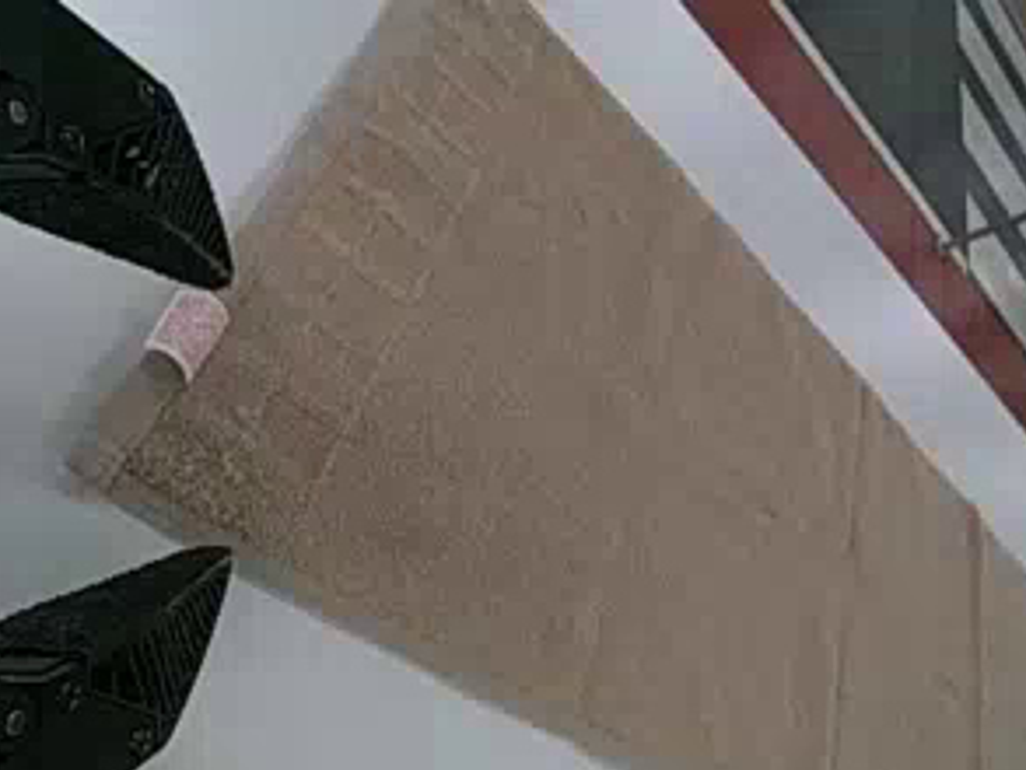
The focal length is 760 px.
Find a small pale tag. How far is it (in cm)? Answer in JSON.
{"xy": [190, 323], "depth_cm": 25.0}
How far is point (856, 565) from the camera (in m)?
0.524
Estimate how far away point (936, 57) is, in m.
4.155
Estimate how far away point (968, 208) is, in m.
3.835
